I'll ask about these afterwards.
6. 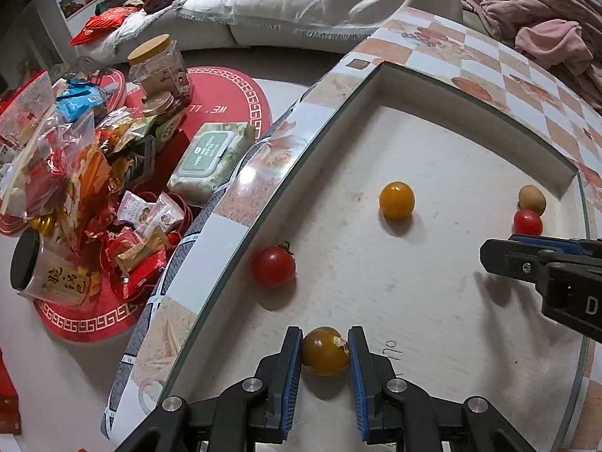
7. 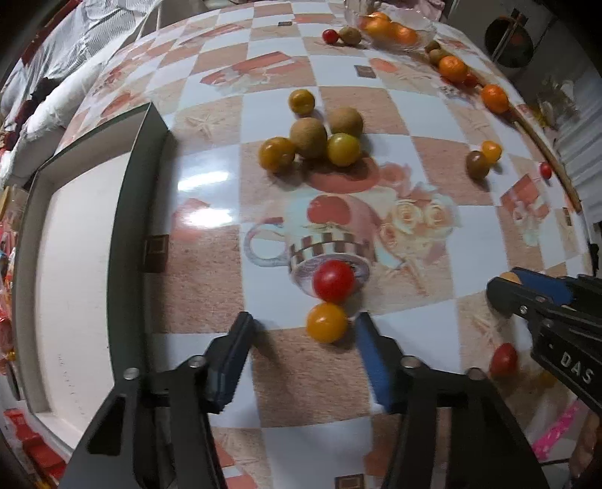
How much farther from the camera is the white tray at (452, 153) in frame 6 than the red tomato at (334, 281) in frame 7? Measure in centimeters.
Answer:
6.8
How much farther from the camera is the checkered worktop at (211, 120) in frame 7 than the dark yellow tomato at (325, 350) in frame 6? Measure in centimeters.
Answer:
4.6
